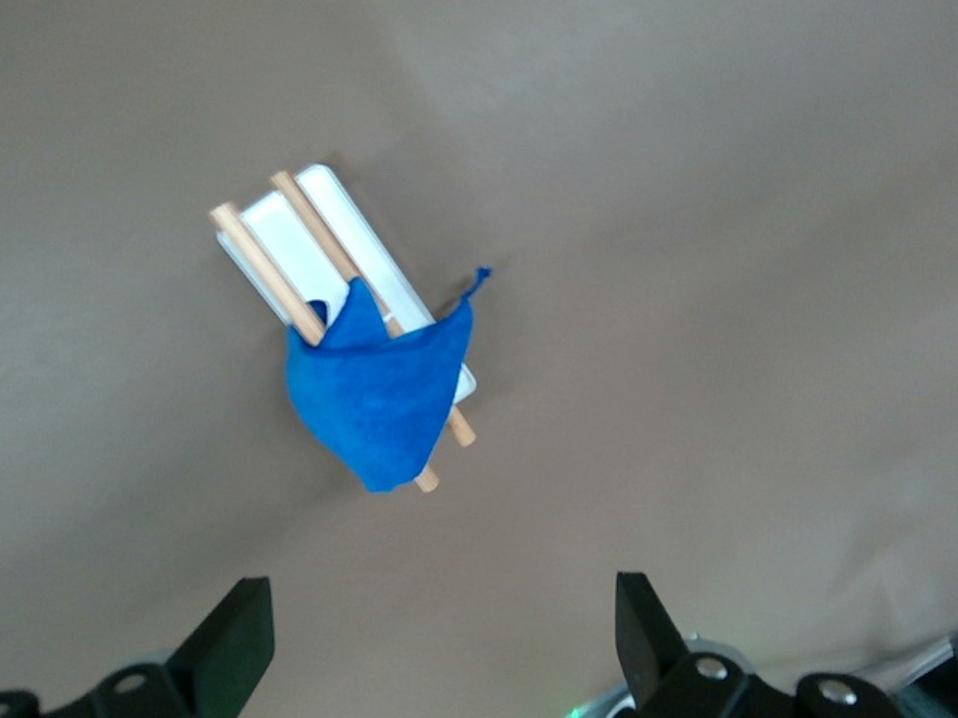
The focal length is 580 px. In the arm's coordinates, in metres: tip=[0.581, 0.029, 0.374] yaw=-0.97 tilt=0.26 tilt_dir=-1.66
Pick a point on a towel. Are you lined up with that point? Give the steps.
Towel: at (377, 392)
Going straight down, the gripper lands at: (396, 371)
Offset right in the picture ~ -0.014 m
Offset up in the picture ~ -0.012 m
Picture right, in the arm's axes = (cos(yaw), sin(yaw)) = (cos(-0.97), sin(-0.97)) = (0.565, -0.825)
Picture up, in the arm's axes = (-sin(yaw), cos(yaw)) = (0.825, 0.565)
Move = offset right * picture right + offset up * picture up = -0.014 * (0.565, -0.825) + (-0.012) * (0.825, 0.565) = (-0.018, 0.005) m
Goal = tip + move = (0.581, 0.029) + (-0.018, 0.005) = (0.563, 0.034) m
Length of the move = sqrt((-0.018)**2 + 0.005**2) = 0.019 m
Lined up (within 0.02 m)? 0.019 < 0.02, so yes
